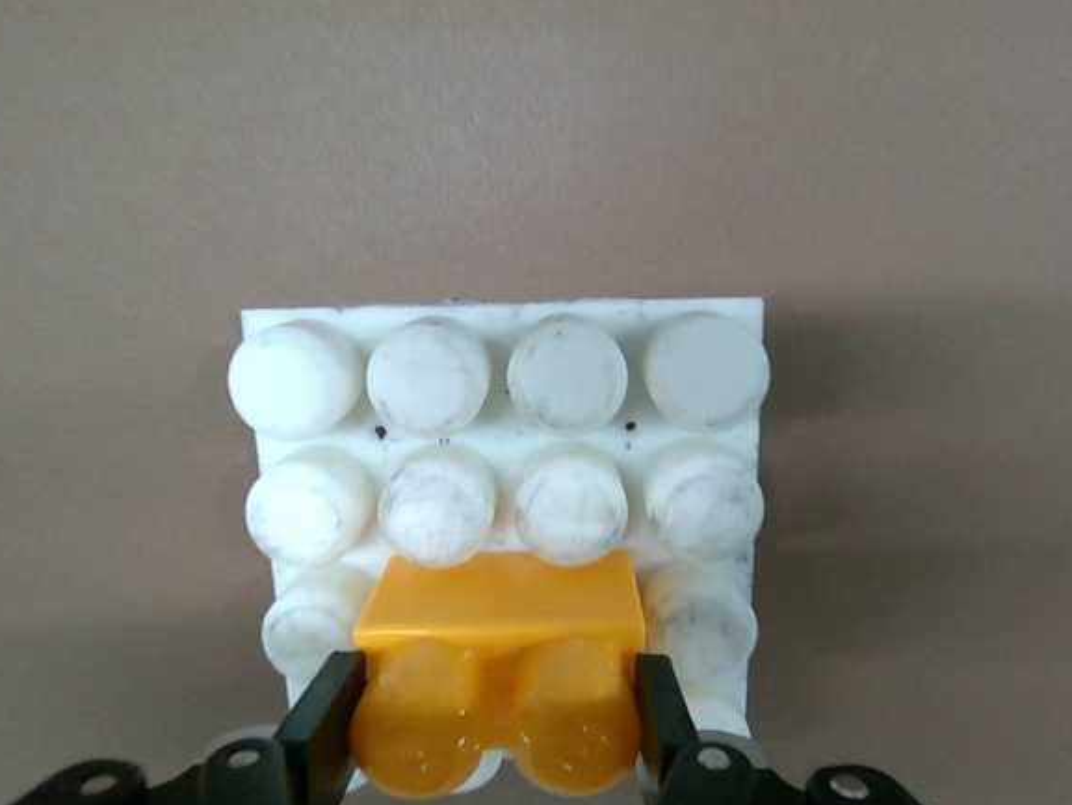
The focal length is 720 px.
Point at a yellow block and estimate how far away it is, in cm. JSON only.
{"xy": [495, 649], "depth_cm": 14.8}
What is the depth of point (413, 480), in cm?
16.7
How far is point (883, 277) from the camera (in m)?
0.176
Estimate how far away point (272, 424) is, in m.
0.165
